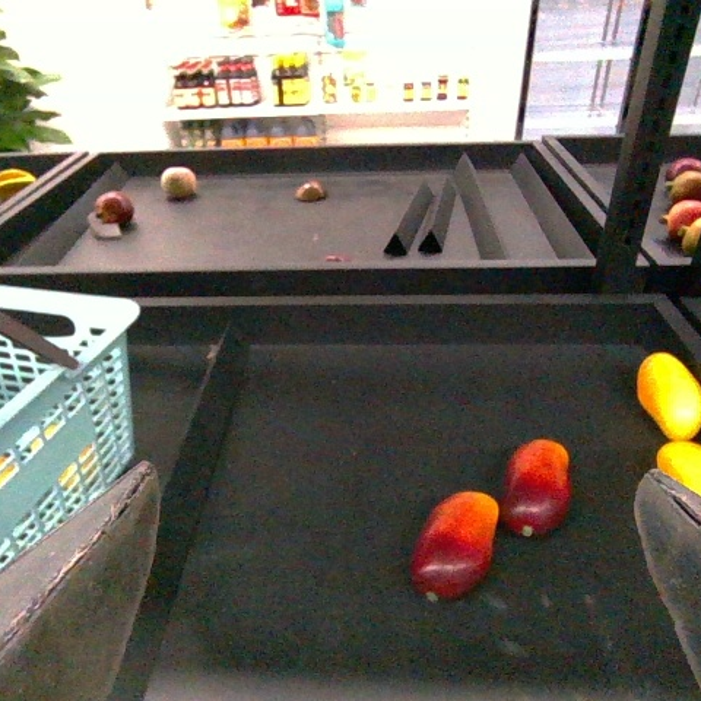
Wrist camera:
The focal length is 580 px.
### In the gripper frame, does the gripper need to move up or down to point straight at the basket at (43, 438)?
In the tool frame, pointing straight at the basket at (43, 438) requires the gripper to move down.

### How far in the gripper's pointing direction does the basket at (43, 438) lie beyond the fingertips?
Approx. 28.9 centimeters.

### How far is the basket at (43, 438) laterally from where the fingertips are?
25.3 centimeters to the left to line up with the basket at (43, 438).

